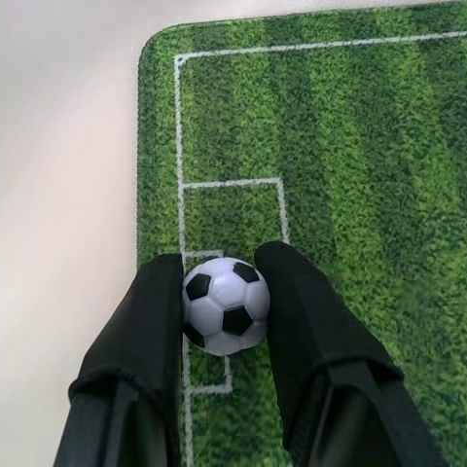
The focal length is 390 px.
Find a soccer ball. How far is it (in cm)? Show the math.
Position in the image: (227, 305)
Edges: (226, 257), (226, 356)
Size in pixels = 356 - 257 = 99 px
True size ~ 2.2 cm
Distance from the camera = focal length * true size / size in pixels = 390 * 2.2 / 99 = 8.7 cm
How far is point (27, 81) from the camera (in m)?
0.143
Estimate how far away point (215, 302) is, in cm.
8.2
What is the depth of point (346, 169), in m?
0.117
